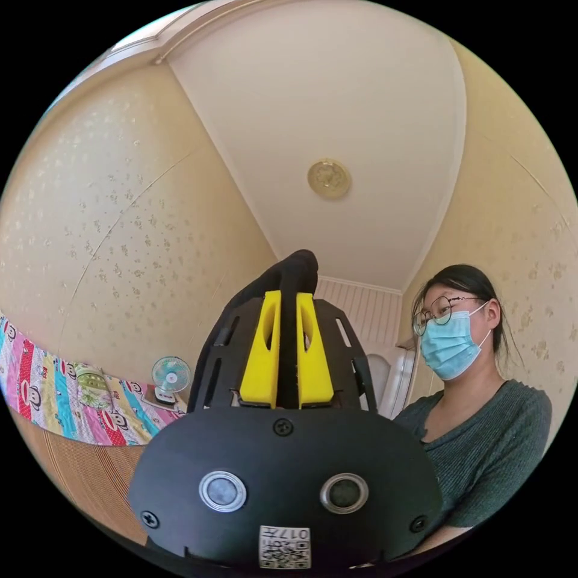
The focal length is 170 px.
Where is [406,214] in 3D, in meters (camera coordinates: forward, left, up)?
(1.420, -1.192, 0.846)

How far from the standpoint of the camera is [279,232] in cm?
235.9

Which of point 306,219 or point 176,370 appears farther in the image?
point 306,219

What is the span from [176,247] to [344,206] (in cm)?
176.2

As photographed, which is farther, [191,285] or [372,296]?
[372,296]

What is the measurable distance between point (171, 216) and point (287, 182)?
48.81 inches

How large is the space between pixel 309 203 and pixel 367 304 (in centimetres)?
173.5

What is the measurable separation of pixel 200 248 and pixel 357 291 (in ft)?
7.74

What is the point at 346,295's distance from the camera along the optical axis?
2.71 m

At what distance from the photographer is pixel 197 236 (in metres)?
1.51

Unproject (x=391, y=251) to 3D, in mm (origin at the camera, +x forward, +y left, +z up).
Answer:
(1912, -1271, 556)

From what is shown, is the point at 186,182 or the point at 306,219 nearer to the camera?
the point at 186,182

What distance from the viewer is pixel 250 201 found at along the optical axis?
6.585ft

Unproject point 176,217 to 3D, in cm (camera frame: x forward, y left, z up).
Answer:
(124.8, 107.1, 70.9)

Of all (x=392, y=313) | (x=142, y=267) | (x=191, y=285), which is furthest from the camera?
(x=392, y=313)

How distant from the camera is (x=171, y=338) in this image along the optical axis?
1.40m

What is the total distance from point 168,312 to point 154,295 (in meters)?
0.22

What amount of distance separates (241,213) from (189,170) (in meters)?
0.89

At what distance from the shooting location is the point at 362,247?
2064mm

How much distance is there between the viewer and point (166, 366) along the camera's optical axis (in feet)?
3.64

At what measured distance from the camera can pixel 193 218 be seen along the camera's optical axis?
1.42 meters

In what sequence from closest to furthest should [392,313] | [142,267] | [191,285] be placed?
[142,267] < [191,285] < [392,313]

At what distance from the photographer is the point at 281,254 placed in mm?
2789
